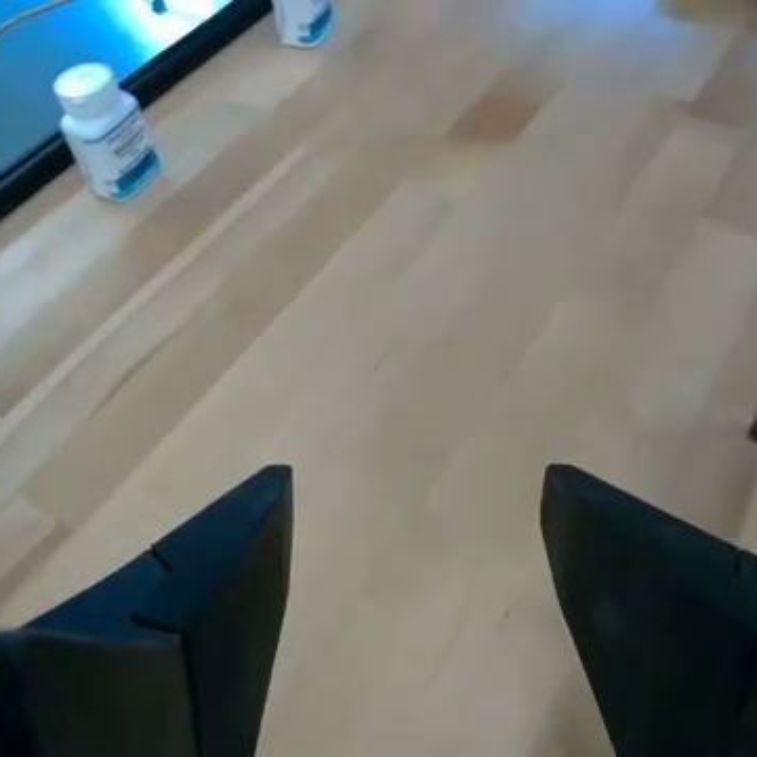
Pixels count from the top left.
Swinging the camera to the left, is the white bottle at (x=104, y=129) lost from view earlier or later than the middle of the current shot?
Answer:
Later
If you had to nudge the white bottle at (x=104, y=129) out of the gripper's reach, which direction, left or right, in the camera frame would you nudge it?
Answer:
Left
